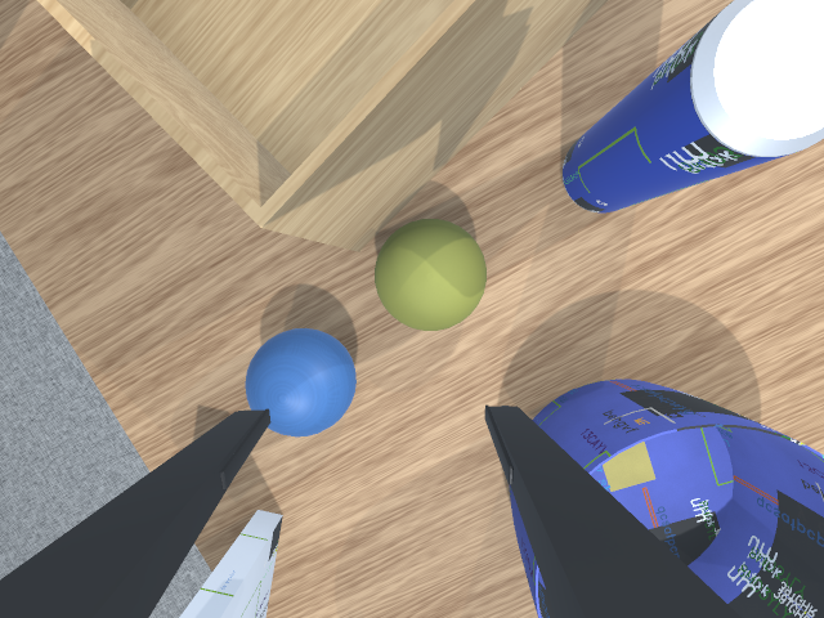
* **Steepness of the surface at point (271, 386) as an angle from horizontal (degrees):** 16 deg
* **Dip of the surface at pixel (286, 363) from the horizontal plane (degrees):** 34 deg
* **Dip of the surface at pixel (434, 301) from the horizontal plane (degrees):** 25 deg
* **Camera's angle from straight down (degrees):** 6 deg
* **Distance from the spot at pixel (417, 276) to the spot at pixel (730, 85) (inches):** 5.4 in
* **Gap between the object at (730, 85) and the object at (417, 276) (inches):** 2.8 in
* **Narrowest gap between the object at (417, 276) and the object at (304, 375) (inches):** 1.5 in
